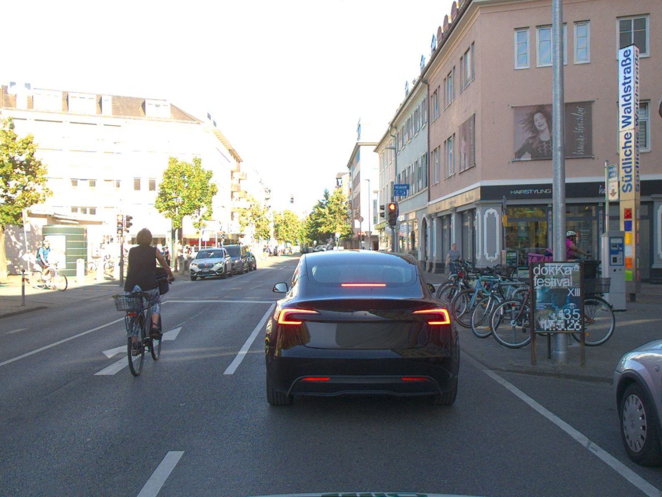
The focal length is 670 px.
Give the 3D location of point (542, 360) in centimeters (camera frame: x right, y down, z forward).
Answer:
(276, 139, 871)

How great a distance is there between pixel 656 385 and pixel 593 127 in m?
23.4

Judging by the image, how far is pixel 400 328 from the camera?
221 inches

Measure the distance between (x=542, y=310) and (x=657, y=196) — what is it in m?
19.4

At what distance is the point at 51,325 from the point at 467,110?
2115 cm

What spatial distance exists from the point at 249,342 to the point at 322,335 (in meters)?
5.19

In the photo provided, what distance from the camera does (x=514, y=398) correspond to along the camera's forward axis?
6778 mm

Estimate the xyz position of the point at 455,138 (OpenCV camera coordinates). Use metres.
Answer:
(6.13, -5.16, 32.84)

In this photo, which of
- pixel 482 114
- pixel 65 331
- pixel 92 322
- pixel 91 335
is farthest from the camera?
pixel 482 114

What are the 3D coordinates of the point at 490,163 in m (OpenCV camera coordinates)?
(6.53, -3.32, 27.23)

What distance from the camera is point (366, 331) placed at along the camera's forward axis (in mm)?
5728

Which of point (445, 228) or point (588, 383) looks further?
point (445, 228)

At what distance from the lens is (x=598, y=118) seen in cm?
2587

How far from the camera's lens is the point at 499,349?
9751 mm

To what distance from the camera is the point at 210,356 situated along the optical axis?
948 centimetres

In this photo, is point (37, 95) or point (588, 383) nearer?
point (588, 383)

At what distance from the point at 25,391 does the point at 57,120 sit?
7748cm

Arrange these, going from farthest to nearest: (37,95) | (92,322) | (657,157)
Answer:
(37,95) → (657,157) → (92,322)

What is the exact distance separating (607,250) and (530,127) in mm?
13005

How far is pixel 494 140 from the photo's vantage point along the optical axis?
2718 cm

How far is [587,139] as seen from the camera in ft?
85.2

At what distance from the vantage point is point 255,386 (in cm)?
748
